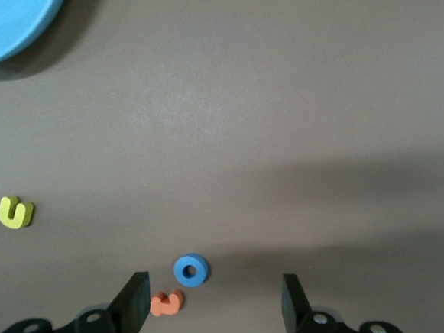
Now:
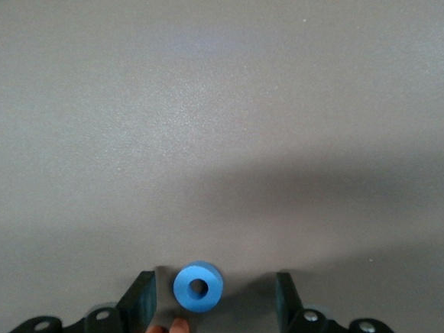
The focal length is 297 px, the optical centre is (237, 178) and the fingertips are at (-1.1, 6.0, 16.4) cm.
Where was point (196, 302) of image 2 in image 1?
[188, 279]
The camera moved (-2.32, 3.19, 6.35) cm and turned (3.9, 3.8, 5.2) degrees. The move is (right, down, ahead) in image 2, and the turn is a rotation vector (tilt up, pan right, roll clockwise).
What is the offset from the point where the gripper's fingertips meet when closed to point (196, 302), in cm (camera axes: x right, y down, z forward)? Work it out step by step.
In image 1: (188, 279)
Lens distortion: small
With the camera's turn undone = (188, 279) rotated by (-3.9, -3.8, -5.2) degrees = (177, 309)
Disparity in x = 177 - 196 = -19 px
Pixels from centre = 177 - 237 = -60 px
Depth = (focal length * move right - pixels from centre * move ahead) / disparity = (297 * (-2.32) - (-60) * 6.35) / (-19) = (-689.04 - (-381)) / (-19) = -308.04 / (-19) = 16.2 cm
Right of the camera = (x - centre x) * depth / focal length = (196 - 237) * 16.2 / 297 = -2.2 cm
Down from the camera = (y - centre y) * depth / focal length = (302 - 178) * 16.2 / 297 = 6.8 cm
Offset = (right, down, depth) - fingertips = (-2.2, 6.8, 16.2) - (-1.1, 6.0, 16.4) = (-1.1, 0.8, -0.2) cm
Is that point where the fingertips would close? yes
